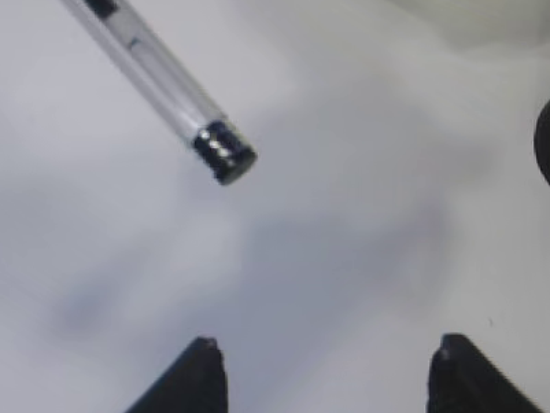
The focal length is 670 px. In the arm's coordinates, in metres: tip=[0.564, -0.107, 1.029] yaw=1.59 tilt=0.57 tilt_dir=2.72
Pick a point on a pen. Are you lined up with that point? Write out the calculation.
Pen: pixel (99, 6)
Going straight down, the gripper lands at: (195, 298)
Gap right in the picture ≈ -0.040 m
Gap up in the picture ≈ 0.060 m
Picture right, in the arm's axes = (cos(yaw), sin(yaw)) = (cos(1.59), sin(1.59)) = (-0.019, 1.000)
Picture up, in the arm's axes = (-sin(yaw), cos(yaw)) = (-1.000, -0.019)
Move = gap right · picture right + gap up · picture up = -0.040 · (-0.019, 1.000) + 0.060 · (-1.000, -0.019) = (-0.059, -0.041) m
Target = tip + move = (0.564, -0.107) + (-0.059, -0.041) = (0.505, -0.148) m
Length of the move = √((-0.059)² + (-0.041)²) = 0.072 m
Lined up (within 0.02 m)? 0.072 ≥ 0.02, so no
